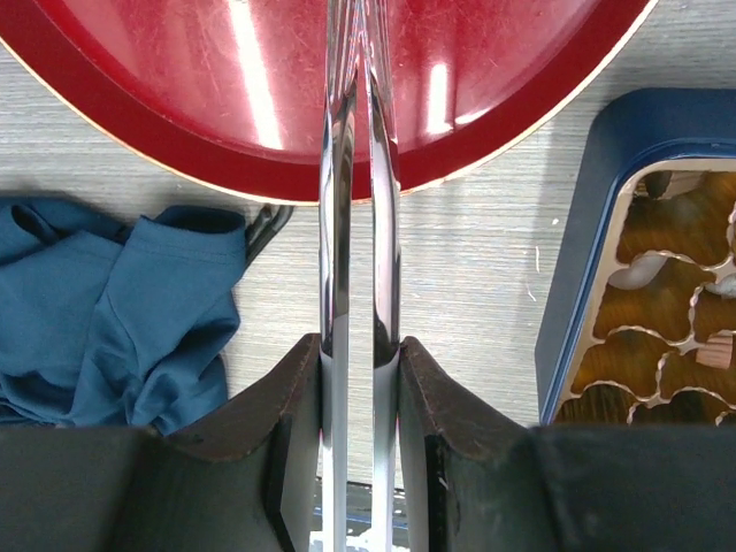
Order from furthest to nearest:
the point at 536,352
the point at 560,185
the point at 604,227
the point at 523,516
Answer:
the point at 536,352 > the point at 560,185 > the point at 604,227 > the point at 523,516

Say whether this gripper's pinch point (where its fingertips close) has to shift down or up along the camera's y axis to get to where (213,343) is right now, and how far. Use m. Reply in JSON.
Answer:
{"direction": "down", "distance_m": 0.027}

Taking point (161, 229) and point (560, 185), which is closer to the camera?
point (560, 185)

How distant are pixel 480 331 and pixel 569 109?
5.65 inches

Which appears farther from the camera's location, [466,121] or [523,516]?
[466,121]

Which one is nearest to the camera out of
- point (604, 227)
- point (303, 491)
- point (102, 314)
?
point (303, 491)

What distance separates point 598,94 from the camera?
0.214 m

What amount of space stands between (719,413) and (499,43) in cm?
21.8

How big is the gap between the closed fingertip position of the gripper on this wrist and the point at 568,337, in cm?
12.5

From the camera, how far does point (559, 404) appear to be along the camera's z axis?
254 millimetres

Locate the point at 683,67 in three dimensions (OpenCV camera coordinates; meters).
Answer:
(0.128, -0.085, 0.201)

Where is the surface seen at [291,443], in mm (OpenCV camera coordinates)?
(-13, 28, 83)

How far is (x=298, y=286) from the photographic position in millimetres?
318

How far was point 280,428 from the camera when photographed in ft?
0.255

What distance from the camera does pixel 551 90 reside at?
200 millimetres

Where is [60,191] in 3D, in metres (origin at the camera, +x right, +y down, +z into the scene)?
(-0.191, -0.052, 0.307)

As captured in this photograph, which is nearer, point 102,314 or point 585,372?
point 585,372

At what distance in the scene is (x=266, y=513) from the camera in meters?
0.064

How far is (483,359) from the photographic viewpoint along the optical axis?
1.074 ft

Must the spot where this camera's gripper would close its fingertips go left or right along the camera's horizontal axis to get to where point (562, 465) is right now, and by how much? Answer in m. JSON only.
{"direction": "right", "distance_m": 0.016}

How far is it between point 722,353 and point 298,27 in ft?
0.833

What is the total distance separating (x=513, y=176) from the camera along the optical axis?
245mm

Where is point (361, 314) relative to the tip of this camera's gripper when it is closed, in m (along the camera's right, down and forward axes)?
(-0.001, 0.005, 0.171)

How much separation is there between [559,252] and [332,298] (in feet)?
0.585

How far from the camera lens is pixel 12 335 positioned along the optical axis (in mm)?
324

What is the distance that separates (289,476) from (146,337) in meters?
0.286

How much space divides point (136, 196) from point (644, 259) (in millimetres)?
277
